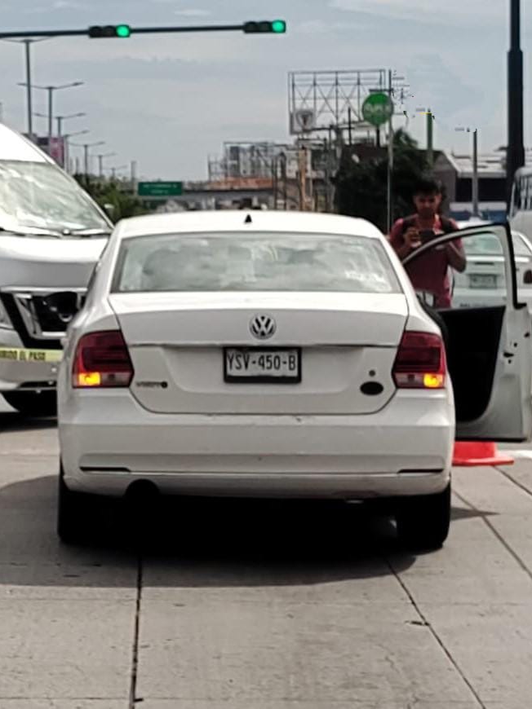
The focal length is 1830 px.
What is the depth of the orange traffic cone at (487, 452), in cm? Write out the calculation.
Edges: (452, 459), (513, 459)
True span ≈ 35.9 cm
Span in the image = 513 − 452 = 61 px
Distance = focal length × true span / span in the image = 1830 × 35.9 / 61 = 1077.0 cm
